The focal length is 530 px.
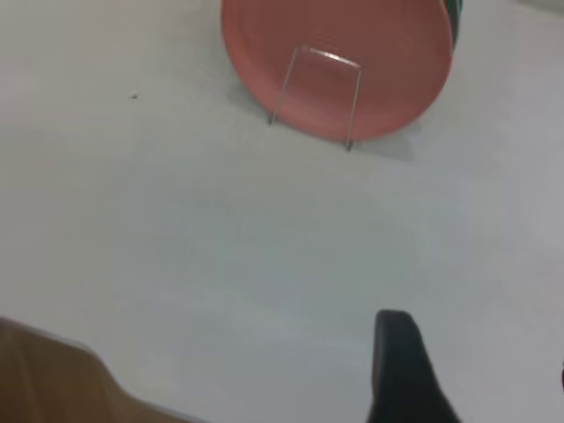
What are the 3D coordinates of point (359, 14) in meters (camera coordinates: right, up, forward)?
(0.075, 0.183, 0.491)

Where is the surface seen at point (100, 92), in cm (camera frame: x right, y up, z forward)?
(-17.6, 12.3, 53.7)

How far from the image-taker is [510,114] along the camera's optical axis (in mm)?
590

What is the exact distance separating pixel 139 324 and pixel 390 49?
33.1 centimetres

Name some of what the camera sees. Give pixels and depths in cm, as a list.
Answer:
- plate rack (355, 100): 54.0 cm
- desk (221, 248): 46.7 cm
- pink plate (388, 71): 52.0 cm

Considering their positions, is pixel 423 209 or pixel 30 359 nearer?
pixel 30 359

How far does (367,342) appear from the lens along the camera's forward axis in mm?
440

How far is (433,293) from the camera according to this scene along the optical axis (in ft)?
1.543

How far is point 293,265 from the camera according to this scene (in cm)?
46.7

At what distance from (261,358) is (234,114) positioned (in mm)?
249

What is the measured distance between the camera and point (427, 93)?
506 mm

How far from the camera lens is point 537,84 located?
0.619 meters

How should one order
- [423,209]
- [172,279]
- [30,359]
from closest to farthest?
[30,359]
[172,279]
[423,209]

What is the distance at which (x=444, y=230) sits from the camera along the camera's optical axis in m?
0.504

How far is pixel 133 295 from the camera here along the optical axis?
0.436 metres

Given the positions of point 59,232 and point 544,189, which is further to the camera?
point 544,189

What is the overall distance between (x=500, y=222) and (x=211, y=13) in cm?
38.3

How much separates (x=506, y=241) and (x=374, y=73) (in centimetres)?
20.3
